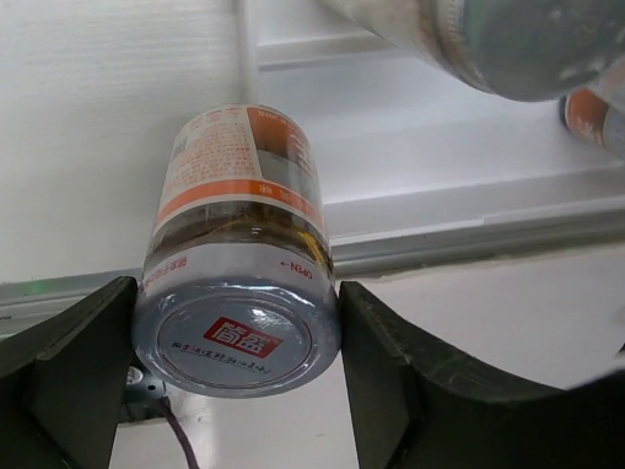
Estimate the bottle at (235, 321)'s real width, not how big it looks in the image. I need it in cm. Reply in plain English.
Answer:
Side to side, the width of the bottle at (235, 321) is about 5.2 centimetres.
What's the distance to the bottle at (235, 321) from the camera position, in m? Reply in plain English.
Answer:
The camera sees the bottle at (235, 321) at a depth of 0.124 metres.
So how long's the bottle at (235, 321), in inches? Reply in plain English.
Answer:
Lengthwise, the bottle at (235, 321) comes in at around 4.1 inches.
